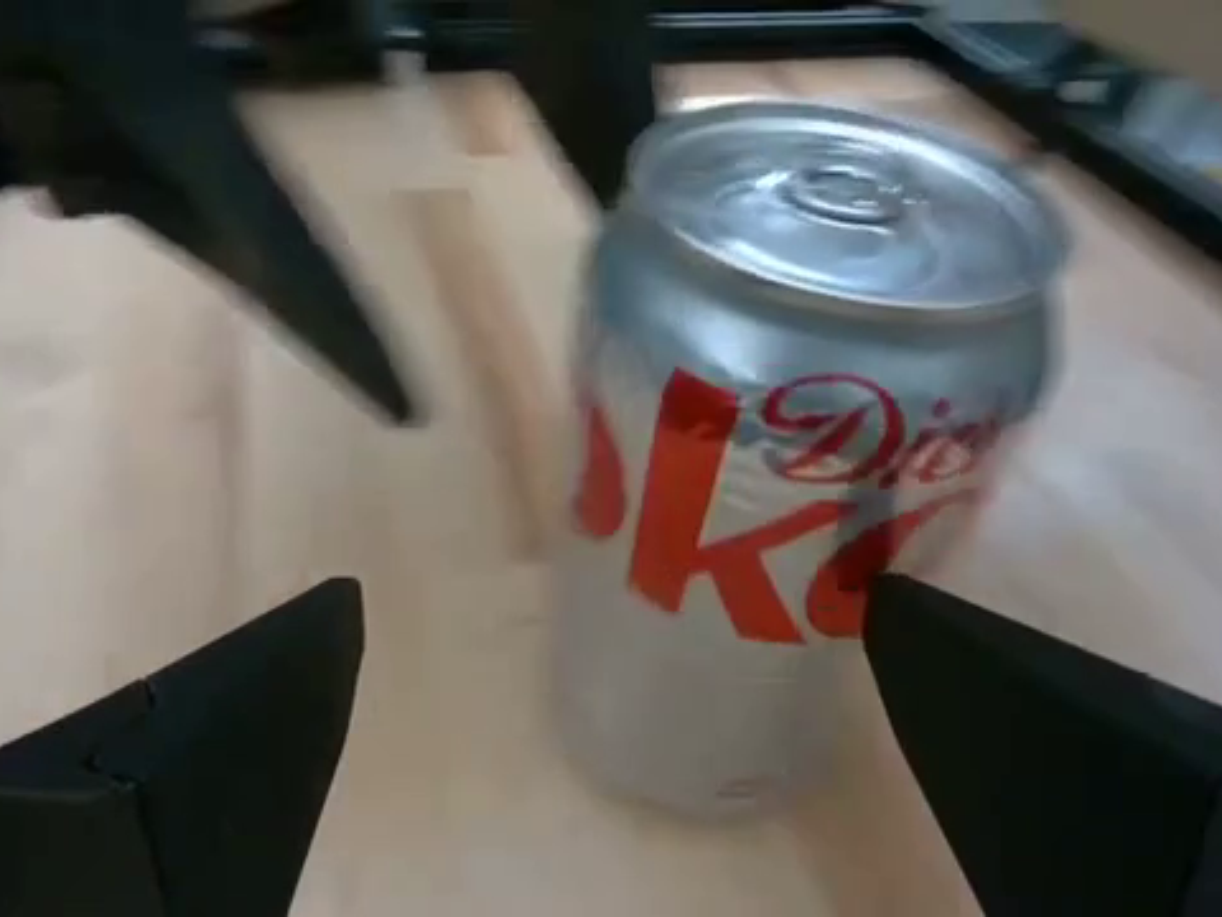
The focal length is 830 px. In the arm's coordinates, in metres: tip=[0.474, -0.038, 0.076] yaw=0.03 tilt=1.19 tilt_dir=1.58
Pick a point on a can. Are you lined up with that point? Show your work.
Can: pixel (795, 436)
Going straight down, the gripper lands at: (581, 857)
Gap right in the image ≈ 0.016 m
Gap up in the image ≈ 0.003 m
Image right, in the arm's axes = (cos(yaw), sin(yaw)) = (cos(0.03), sin(0.03)) = (1.000, 0.030)
Image up, in the arm's axes = (-sin(yaw), cos(yaw)) = (-0.030, 1.000)
Move = gap right × image right + gap up × image up = 0.016 × (1.000, 0.030) + 0.003 × (-0.030, 1.000) = (0.016, 0.003) m
New position = tip + move = (0.474, -0.038) + (0.016, 0.003) = (0.490, -0.035) m
Distance to move = √(0.016² + 0.003²) = 0.016 m
Lined up (within 0.02 m)? 0.016 < 0.02, so yes
